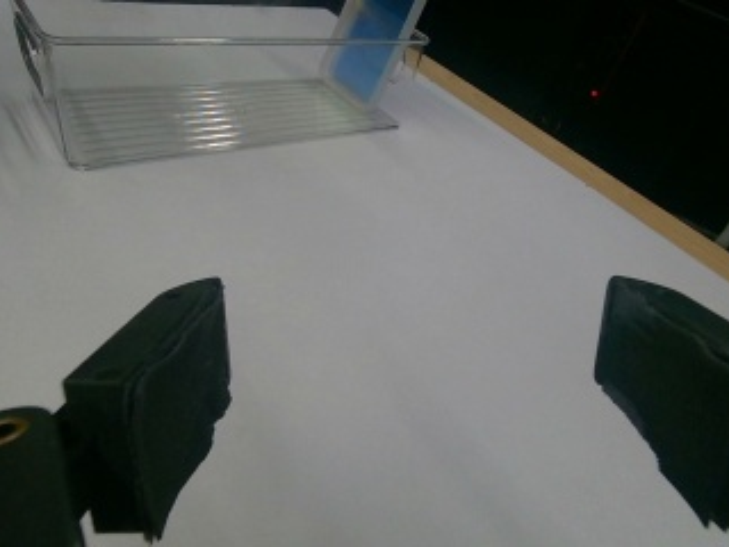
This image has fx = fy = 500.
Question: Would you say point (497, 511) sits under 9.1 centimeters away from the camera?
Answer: No

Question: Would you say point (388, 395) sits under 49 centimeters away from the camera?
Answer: Yes

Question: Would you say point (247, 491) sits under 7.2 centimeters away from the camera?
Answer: No

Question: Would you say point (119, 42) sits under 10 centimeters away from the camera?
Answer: No

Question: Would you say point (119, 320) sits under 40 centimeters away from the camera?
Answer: Yes

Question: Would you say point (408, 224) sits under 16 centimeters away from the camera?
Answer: No

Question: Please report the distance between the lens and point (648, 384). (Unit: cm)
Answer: 8.0 centimeters

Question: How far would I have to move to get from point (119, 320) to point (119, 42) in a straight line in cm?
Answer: 14.1 centimeters

